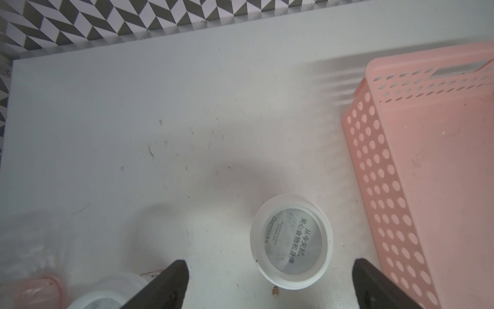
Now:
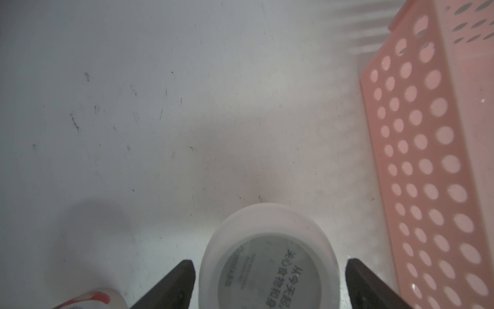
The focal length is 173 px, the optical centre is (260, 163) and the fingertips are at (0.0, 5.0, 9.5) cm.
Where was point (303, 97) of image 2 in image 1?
[304, 133]
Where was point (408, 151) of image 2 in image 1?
[372, 165]
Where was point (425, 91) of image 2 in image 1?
[374, 130]
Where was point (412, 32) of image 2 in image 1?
[364, 99]
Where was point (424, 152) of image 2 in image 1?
[379, 164]
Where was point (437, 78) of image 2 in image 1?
[378, 124]
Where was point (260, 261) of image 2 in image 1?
[286, 226]
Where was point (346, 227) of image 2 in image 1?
[339, 221]
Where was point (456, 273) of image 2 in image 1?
[404, 236]
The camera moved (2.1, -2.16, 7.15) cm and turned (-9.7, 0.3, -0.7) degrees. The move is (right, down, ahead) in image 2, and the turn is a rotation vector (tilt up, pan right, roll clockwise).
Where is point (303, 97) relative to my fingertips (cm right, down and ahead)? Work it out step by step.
In image 1: (304, 133)
Lens distortion: small
Corrected for the turn = (304, 133) rotated by (9.7, -0.3, 0.7) degrees = (306, 102)
Disparity in y = 102 − 97 = 5 px, too small to triangulate
Depth by eye ≈ 16.7 cm
Right of the camera ≈ 4.2 cm
Down from the camera ≈ -6.0 cm
From the fingertips = (right, down, depth) − fingertips = (4.2, -6.0, 16.7) − (0.0, 5.0, 9.5) = (4.2, -11.0, 7.2) cm
Between the fingers? no
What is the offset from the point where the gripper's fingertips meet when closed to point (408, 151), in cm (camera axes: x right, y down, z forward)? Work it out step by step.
In image 1: (372, 165)
Lens distortion: small
Corrected for the turn = (372, 165) rotated by (9.7, -0.3, 0.7) degrees = (372, 137)
Disparity in x = 372 − 408 = -36 px
Pixels from centre = 372 − 260 = 112 px
Depth = (focal length × move right − pixels from centre × move ahead) ÷ disparity = (173 × 2.1 − 112 × 7.15) ÷ (-36) = (363.3 − 800.8) ÷ (-36) = -437.5 ÷ (-36) = 12.2 cm
Right of the camera = (x − centre x) × depth ÷ focal length = (408 − 260) × 12.2 ÷ 173 = 10.4 cm
Down from the camera = (y − centre y) × depth ÷ focal length = (151 − 163) × 12.2 ÷ 173 = -0.8 cm
From the fingertips = (right, down, depth) − fingertips = (10.4, -0.8, 12.2) − (0.0, 5.0, 9.5) = (10.4, -5.8, 2.7) cm
Between the fingers? no
